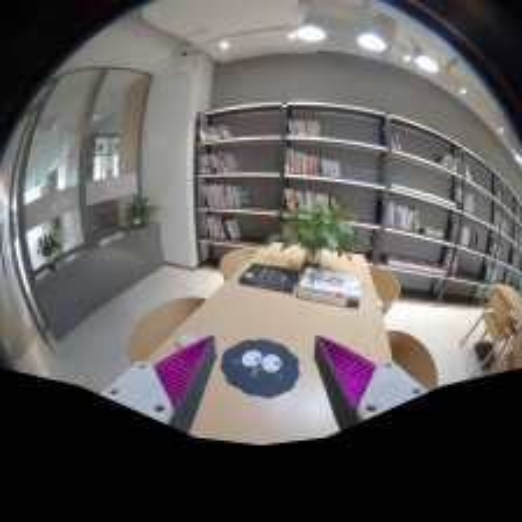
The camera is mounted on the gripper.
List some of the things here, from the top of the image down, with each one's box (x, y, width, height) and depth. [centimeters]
green potted plant: [124, 196, 34, 32]; 232.9 cm
green potted plant: [263, 203, 110, 63]; 91.5 cm
wooden chair: [219, 249, 35, 31]; 133.4 cm
black book: [240, 263, 58, 31]; 91.8 cm
wooden chair: [368, 266, 33, 49]; 106.8 cm
wooden chair: [128, 298, 77, 66]; 75.4 cm
small white object: [177, 333, 21, 17]; 54.3 cm
black round placemat: [221, 338, 77, 60]; 49.2 cm
small white object: [103, 361, 72, 63]; 7.0 cm
small white object: [357, 361, 69, 58]; 7.0 cm

